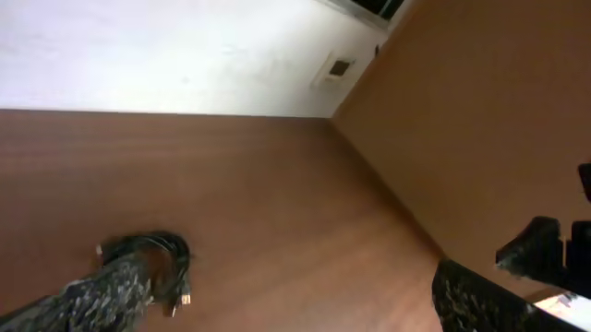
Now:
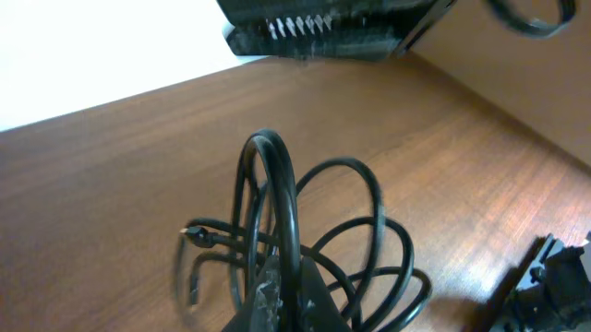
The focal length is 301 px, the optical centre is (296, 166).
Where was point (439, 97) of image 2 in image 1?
[368, 194]
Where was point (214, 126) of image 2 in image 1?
[155, 168]
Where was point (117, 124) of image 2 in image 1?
[45, 137]
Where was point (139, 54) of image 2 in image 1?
[100, 76]
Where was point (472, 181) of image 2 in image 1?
[383, 279]
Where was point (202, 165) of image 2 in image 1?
[129, 207]
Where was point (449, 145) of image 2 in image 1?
[369, 241]
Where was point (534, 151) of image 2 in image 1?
[434, 262]
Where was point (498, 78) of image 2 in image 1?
[416, 191]
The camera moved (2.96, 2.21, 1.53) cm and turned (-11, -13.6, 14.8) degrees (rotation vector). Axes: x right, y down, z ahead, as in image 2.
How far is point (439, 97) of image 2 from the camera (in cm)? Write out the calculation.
Same point in image 1: (368, 194)
Lens distortion: small
With the camera's turn undone = (368, 194) rotated by (11, 13.6, -14.8) degrees = (448, 105)
Parallax in x = 448 - 439 = 9 px, too small to triangulate
Depth by eye ≈ 85.7 cm
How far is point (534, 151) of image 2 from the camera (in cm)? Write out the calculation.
Same point in image 1: (434, 262)
Lens distortion: small
With the camera's turn undone = (434, 262) rotated by (11, 13.6, -14.8) degrees = (542, 159)
Parallax in x = 542 - 534 = 8 px, too small to triangulate
Depth by eye ≈ 77.9 cm
